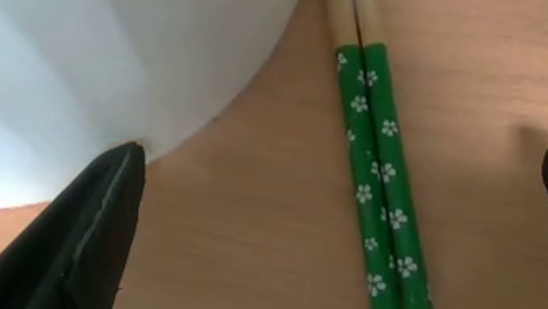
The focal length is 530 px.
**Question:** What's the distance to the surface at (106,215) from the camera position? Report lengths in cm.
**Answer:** 10.8

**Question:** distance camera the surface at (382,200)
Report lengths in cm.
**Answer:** 14.7

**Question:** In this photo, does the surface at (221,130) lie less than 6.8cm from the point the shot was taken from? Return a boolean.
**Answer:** False

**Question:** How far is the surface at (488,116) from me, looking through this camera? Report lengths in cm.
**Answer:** 15.5

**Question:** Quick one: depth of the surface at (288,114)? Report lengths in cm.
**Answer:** 15.9

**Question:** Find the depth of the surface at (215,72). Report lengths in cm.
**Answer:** 14.2

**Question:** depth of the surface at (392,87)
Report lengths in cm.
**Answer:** 16.1

